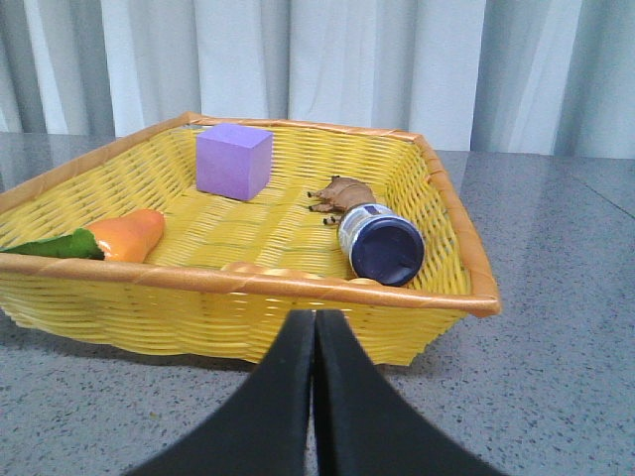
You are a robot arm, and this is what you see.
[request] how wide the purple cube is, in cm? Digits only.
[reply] 7.9
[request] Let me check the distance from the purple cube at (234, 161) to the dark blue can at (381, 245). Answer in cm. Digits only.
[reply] 21.9
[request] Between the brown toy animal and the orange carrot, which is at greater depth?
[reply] brown toy animal
